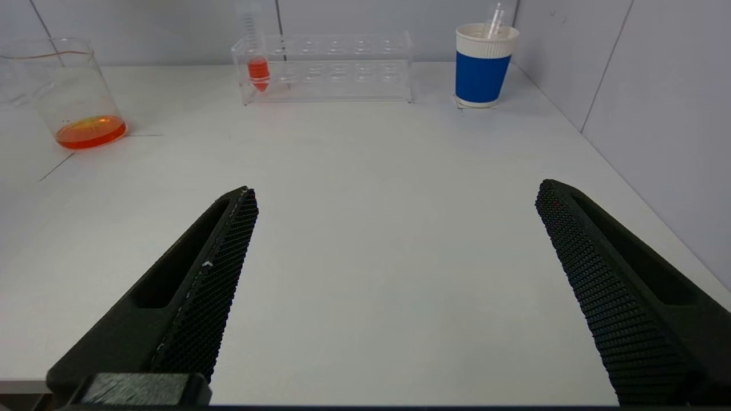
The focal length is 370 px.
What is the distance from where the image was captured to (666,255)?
0.952 ft

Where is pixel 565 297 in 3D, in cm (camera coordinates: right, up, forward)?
(13.9, -6.1, 26.0)

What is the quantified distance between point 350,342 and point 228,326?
0.265 feet

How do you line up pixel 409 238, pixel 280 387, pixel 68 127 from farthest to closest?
pixel 68 127, pixel 409 238, pixel 280 387

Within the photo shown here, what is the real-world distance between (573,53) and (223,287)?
51.0 cm

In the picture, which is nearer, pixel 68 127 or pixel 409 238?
pixel 409 238

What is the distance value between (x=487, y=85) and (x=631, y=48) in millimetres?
159

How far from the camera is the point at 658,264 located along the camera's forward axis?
8.3 centimetres

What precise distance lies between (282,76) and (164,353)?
1.701 feet

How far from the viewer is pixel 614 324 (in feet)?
0.274

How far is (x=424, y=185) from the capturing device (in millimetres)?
365

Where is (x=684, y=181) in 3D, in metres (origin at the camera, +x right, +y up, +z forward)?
(0.257, 0.024, 0.299)

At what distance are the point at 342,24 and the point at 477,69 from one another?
282 millimetres

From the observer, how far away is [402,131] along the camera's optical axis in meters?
0.452

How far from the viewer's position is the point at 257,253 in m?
0.296

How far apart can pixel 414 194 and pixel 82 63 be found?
1.240ft

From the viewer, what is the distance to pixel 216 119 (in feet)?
1.584

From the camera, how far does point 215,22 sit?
0.624m

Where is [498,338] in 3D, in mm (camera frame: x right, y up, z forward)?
(82, -81, 235)

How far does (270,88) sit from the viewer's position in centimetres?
52.9

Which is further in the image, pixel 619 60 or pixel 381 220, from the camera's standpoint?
pixel 619 60

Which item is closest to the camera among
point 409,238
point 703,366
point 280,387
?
point 703,366

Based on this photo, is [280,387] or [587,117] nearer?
[280,387]
